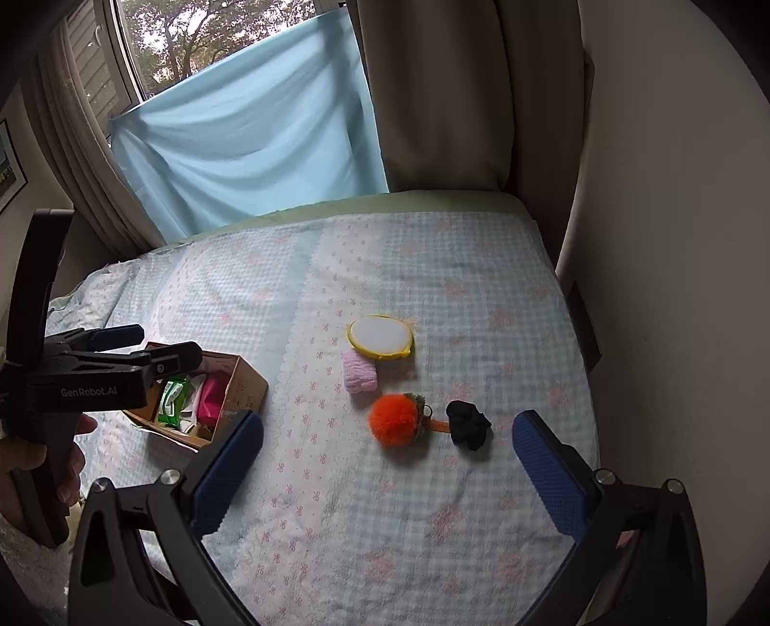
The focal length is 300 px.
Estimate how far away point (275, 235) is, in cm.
78.0
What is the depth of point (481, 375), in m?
0.447
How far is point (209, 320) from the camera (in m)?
0.647
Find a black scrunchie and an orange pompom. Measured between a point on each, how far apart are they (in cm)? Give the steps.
Black scrunchie: at (469, 424), depth: about 37.0 cm
Orange pompom: at (394, 413), depth: about 38.7 cm
Difference across the image: about 10.1 cm
Depth difference = 38.7 - 37.0 = 1.7 cm
Distance = sqrt(difference across the image^2 + depth difference^2) = sqrt(10.1^2 + 1.7^2) = 10.2 cm
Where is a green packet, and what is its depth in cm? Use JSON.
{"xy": [177, 390], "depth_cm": 49.0}
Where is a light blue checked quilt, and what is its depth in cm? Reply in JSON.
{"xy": [338, 529], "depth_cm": 34.9}
